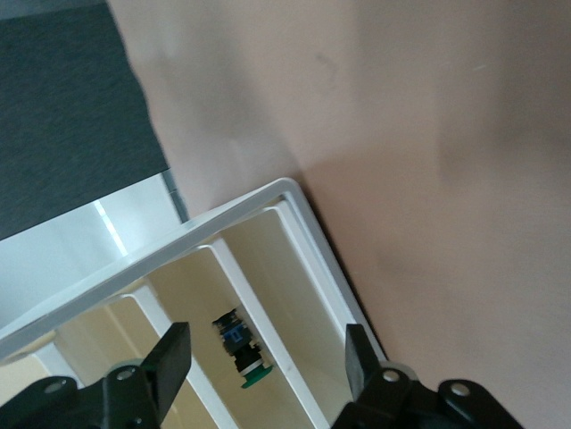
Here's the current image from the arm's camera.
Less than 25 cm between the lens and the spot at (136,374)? yes
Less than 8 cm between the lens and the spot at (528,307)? no
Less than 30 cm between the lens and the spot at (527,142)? yes
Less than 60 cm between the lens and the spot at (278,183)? yes
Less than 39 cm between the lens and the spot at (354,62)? yes
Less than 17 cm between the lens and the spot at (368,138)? no
